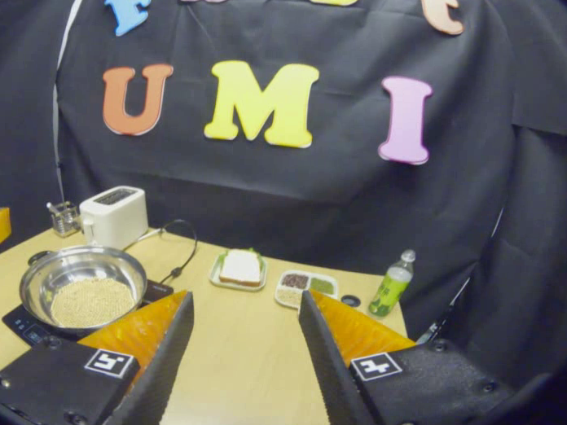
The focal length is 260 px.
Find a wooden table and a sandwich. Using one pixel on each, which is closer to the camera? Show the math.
Wooden table: at (246, 383), depth: about 35.7 cm
Sandwich: at (239, 269), depth: about 66.7 cm
Comparison: 35.7 < 66.7
Closer to the camera: wooden table
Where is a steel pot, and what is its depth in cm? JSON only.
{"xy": [81, 288], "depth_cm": 44.6}
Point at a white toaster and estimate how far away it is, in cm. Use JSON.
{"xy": [114, 215], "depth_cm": 68.0}
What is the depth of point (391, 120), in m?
0.713
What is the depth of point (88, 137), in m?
0.940
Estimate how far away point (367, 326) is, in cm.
9.7
